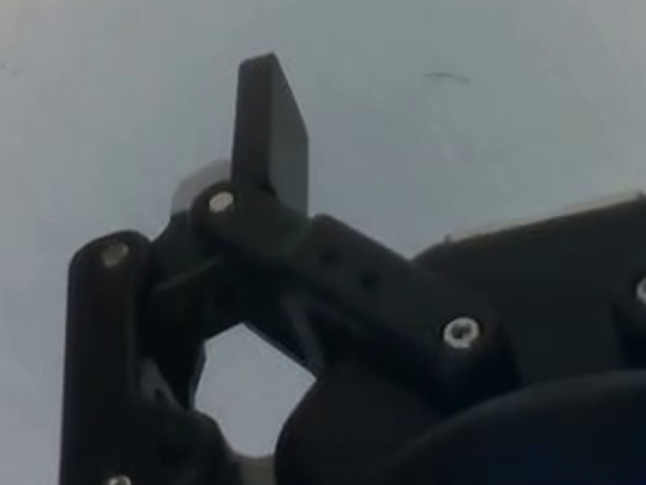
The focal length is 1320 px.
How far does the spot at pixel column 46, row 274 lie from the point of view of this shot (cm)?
52.1 cm
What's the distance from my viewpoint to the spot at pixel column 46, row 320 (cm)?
53.9 cm
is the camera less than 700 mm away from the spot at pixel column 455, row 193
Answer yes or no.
Yes
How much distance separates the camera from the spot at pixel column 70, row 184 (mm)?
491 mm
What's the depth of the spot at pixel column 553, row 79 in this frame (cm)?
47.5 cm
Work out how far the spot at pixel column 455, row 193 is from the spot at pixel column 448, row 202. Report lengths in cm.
0.5 cm
